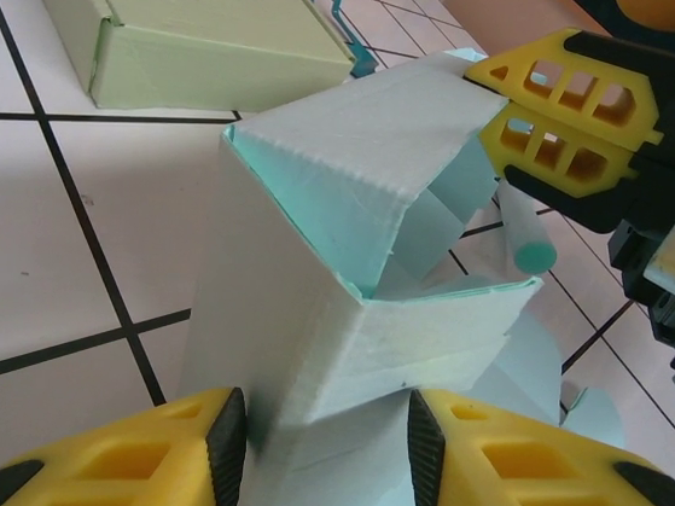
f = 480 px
Moving left or right — which one takes the gripper toward the sage-green cardboard box located at (166, 25)?

left

Keeping the paper box located at (350, 185) where it is, which way must the sage-green cardboard box located at (166, 25) be moved to reach it, right or left?

right

If someone dragged the sage-green cardboard box located at (166, 25) to the paper box located at (350, 185), would that drag bring the object closer to the camera or farther from it?

closer

On screen, must the sage-green cardboard box located at (166, 25) move down or up to reach the paper box located at (350, 185)?

down

